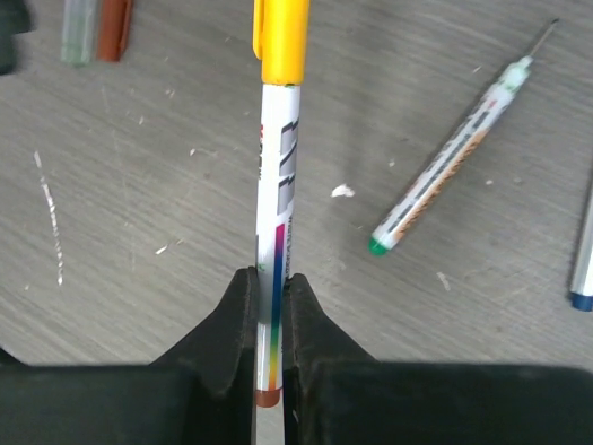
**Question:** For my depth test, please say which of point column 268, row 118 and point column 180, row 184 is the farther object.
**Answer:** Point column 180, row 184

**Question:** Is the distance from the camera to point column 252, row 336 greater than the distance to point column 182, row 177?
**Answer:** No

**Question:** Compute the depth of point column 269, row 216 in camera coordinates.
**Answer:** Roughly 12.5cm

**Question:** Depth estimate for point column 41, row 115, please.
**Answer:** Roughly 27.9cm

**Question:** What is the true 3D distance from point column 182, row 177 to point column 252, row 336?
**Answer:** Roughly 18.1cm

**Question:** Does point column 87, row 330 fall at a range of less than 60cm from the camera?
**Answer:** Yes

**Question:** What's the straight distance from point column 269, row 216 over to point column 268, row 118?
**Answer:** Roughly 2.5cm

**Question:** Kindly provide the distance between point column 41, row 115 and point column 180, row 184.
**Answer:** Roughly 9.7cm

